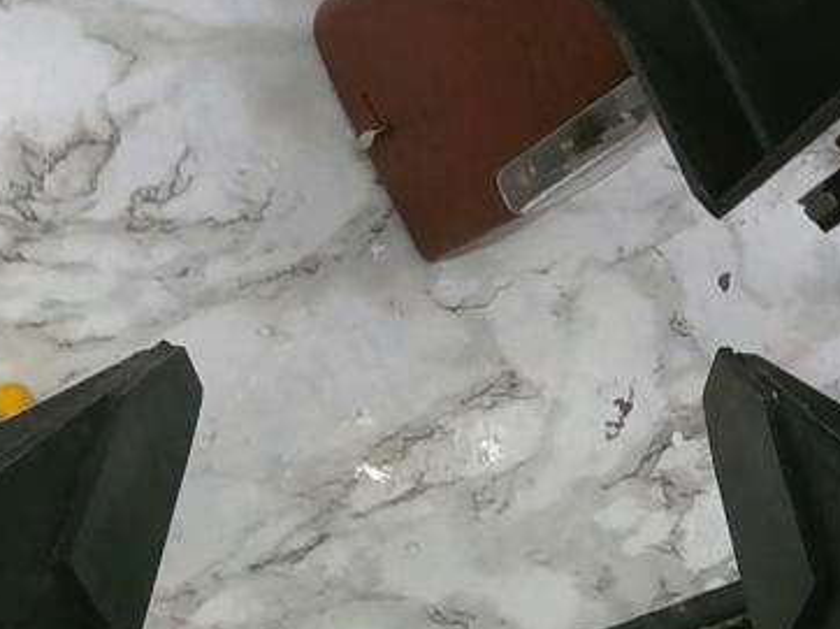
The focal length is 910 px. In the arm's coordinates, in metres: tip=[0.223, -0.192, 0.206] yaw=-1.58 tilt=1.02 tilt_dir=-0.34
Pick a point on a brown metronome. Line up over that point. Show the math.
Brown metronome: at (465, 49)
Going straight down, the gripper lands at: (213, 341)
Offset right in the picture ≈ 0.059 m
Offset up in the picture ≈ 0.091 m
Picture right, in the arm's axes = (cos(yaw), sin(yaw)) = (cos(-1.58), sin(-1.58)) = (-0.009, -1.000)
Picture up, in the arm's axes = (-sin(yaw), cos(yaw)) = (1.000, -0.009)
Move = offset right × picture right + offset up × picture up = 0.059 × (-0.009, -1.000) + 0.091 × (1.000, -0.009) = (0.090, -0.060) m
Goal = tip + move = (0.223, -0.192) + (0.090, -0.060) = (0.313, -0.252) m
Distance to move = √(0.090² + (-0.060)²) = 0.108 m
Lined up to begin with (within 0.02 m)? 0.108 ≥ 0.02, so no
